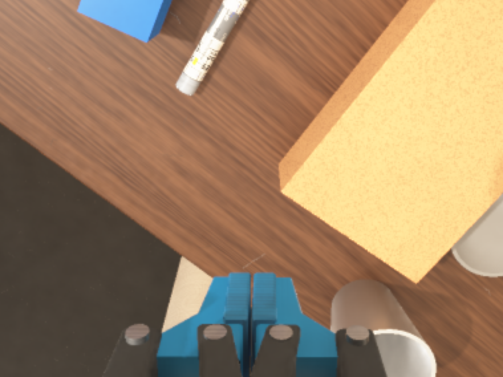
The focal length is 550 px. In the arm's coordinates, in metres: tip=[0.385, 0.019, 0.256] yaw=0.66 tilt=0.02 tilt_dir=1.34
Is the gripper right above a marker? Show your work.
Marker: at (226, 17)
Going straight down, the gripper lands at: (258, 77)
Error right in the picture ≈ -0.020 m
Error up in the picture ≈ 0.042 m
Picture right, in the arm's axes = (cos(yaw), sin(yaw)) = (cos(0.66), sin(0.66)) = (0.790, 0.613)
Picture up, in the arm's axes = (-sin(yaw), cos(yaw)) = (-0.613, 0.790)
Move = error right × picture right + error up × picture up = -0.020 × (0.790, 0.613) + 0.042 × (-0.613, 0.790) = (-0.042, 0.021) m
Goal = tip + move = (0.385, 0.019) + (-0.042, 0.021) = (0.343, 0.040) m
Length of the move = √((-0.042)² + 0.021²) = 0.047 m
Lined up (within 0.02 m)? 0.047 ≥ 0.02, so no
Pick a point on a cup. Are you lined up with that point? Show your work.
Cup: at (396, 351)
Going straight down, the gripper lands at: (258, 77)
Error right in the picture ≈ 0.112 m
Error up in the picture ≈ -0.212 m
Picture right, in the arm's axes = (cos(yaw), sin(yaw)) = (cos(0.66), sin(0.66)) = (0.790, 0.613)
Picture up, in the arm's axes = (-sin(yaw), cos(yaw)) = (-0.613, 0.790)
Move = error right × picture right + error up × picture up = 0.112 × (0.790, 0.613) + (-0.212) × (-0.613, 0.790) = (0.218, -0.099) m
Goal = tip + move = (0.385, 0.019) + (0.218, -0.099) = (0.603, -0.080) m
Length of the move = √(0.218² + (-0.099)²) = 0.239 m
Lined up (within 0.02 m)? 0.239 ≥ 0.02, so no
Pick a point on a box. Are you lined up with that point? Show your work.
Box: at (453, 101)
Going straight down, the gripper lands at: (258, 77)
Error right in the picture ≈ 0.124 m
Error up in the picture ≈ -0.003 m
Picture right, in the arm's axes = (cos(yaw), sin(yaw)) = (cos(0.66), sin(0.66)) = (0.790, 0.613)
Picture up, in the arm's axes = (-sin(yaw), cos(yaw)) = (-0.613, 0.790)
Move = error right × picture right + error up × picture up = 0.124 × (0.790, 0.613) + (-0.003) × (-0.613, 0.790) = (0.100, 0.074) m
Goal = tip + move = (0.385, 0.019) + (0.100, 0.074) = (0.485, 0.093) m
Length of the move = √(0.100² + 0.074²) = 0.124 m
Lined up (within 0.02 m)? 0.124 ≥ 0.02, so no
